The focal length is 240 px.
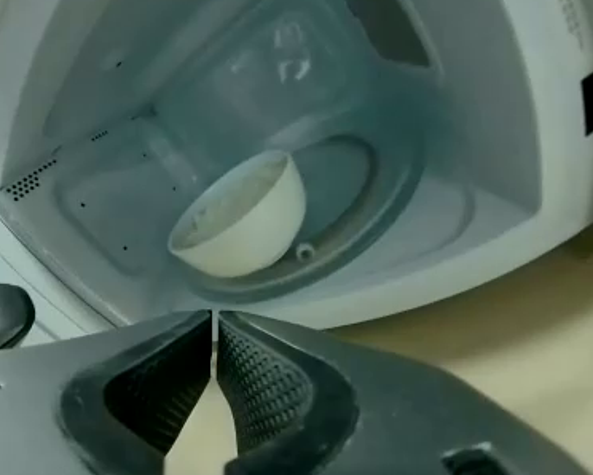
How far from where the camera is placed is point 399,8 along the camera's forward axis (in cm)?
10.4

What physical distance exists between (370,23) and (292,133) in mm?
189

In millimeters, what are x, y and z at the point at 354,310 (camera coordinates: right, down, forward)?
(31, 38, 132)

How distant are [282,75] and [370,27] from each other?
14.3 cm

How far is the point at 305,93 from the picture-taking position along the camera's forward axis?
295mm

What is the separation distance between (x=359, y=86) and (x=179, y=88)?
0.24 metres

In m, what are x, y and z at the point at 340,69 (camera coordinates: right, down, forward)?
(0.067, -0.206, 0.271)

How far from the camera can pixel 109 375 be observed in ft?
0.15

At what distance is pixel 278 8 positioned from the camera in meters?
0.21

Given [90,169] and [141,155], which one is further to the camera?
[141,155]

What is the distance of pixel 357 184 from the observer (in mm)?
184

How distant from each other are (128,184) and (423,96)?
30.4cm

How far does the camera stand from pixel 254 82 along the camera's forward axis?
279 mm

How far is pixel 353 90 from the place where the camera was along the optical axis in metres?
0.29

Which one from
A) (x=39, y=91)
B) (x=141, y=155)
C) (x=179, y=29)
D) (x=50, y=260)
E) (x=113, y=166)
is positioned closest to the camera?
(x=39, y=91)

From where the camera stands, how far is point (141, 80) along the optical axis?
0.20m

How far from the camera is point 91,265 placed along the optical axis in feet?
0.51

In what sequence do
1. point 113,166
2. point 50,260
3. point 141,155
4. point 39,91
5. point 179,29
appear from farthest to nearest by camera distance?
point 141,155 → point 113,166 → point 179,29 → point 50,260 → point 39,91

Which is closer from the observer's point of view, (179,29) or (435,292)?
(435,292)

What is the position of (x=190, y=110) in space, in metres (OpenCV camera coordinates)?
(-0.146, -0.185, 0.296)

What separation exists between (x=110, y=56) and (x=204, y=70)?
0.17 m

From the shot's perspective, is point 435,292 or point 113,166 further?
point 113,166

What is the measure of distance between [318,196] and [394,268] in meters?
0.10
